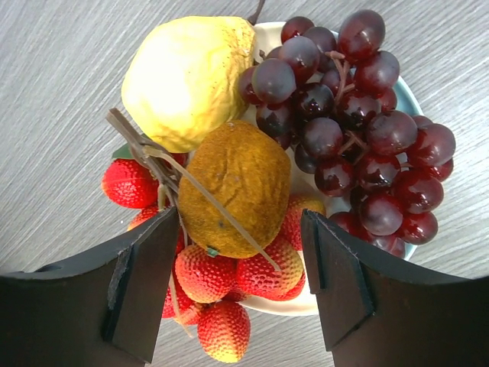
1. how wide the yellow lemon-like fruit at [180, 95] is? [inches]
approximately 2.4 inches
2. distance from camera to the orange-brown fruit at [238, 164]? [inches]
approximately 5.4 inches
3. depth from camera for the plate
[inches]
approximately 8.8 inches
